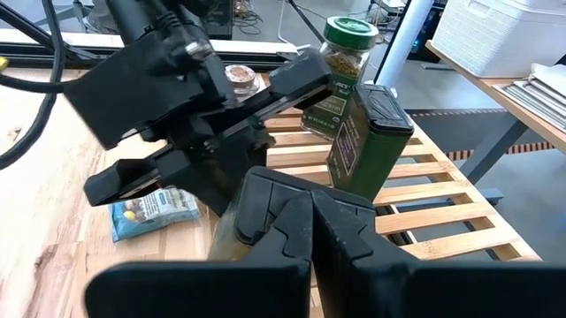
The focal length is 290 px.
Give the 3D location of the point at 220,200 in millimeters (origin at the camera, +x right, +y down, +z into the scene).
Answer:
(-37, 24, 174)

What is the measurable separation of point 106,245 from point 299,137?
0.27 meters

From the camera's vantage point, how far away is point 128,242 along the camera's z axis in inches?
13.95

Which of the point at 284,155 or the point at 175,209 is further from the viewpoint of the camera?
the point at 175,209

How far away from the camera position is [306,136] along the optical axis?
0.910 feet

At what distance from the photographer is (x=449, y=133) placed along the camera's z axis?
1.82 metres

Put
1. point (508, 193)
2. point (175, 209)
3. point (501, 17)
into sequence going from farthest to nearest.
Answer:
1. point (508, 193)
2. point (501, 17)
3. point (175, 209)

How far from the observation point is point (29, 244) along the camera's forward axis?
0.34 metres

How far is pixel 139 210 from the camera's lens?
1.181 ft

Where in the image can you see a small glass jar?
[240,79]

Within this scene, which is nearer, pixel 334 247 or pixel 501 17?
pixel 334 247

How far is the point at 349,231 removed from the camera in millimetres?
72

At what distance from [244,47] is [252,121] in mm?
608

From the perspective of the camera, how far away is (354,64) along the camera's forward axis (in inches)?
9.09

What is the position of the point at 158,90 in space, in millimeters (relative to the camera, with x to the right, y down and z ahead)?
(-59, -33, 138)

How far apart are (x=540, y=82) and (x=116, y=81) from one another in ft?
3.64

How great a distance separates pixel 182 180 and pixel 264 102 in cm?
6.5

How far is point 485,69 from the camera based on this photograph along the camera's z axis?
3.012 feet
